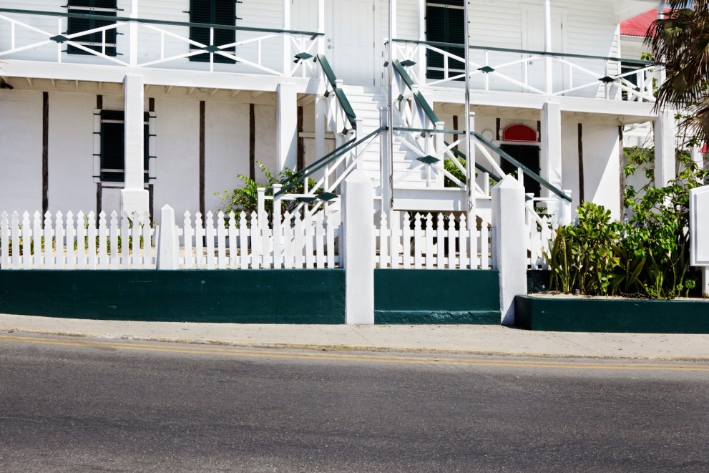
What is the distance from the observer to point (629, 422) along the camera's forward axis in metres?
7.30

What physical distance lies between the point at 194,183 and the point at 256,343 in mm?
10182

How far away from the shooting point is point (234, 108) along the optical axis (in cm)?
2135

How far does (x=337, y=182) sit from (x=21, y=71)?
19.4 ft

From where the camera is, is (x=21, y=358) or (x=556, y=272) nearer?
(x=21, y=358)

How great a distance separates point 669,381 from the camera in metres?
9.31

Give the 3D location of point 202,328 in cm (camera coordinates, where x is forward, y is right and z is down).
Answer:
(1254, -181, 108)

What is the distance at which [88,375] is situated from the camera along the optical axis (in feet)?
29.2

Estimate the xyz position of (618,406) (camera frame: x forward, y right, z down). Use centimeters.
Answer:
(792, 203, 130)

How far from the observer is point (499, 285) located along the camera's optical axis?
13301 mm

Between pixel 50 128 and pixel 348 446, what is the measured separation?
15.4m

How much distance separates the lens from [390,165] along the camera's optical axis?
606 inches

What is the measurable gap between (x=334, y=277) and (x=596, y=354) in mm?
3598

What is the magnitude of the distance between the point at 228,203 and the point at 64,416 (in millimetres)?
13254

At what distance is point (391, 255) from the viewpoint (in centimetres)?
1330

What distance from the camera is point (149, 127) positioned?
20.9m

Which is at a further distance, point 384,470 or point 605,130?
point 605,130

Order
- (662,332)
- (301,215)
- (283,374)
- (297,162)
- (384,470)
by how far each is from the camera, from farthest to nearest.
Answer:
(297,162) → (301,215) → (662,332) → (283,374) → (384,470)

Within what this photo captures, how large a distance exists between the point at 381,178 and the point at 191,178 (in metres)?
5.07

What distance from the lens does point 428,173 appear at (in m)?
17.9

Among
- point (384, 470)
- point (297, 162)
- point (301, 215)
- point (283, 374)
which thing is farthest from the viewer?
point (297, 162)

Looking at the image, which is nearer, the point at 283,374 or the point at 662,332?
the point at 283,374

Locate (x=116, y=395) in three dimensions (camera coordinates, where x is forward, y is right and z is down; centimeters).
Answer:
(799, -179, 119)
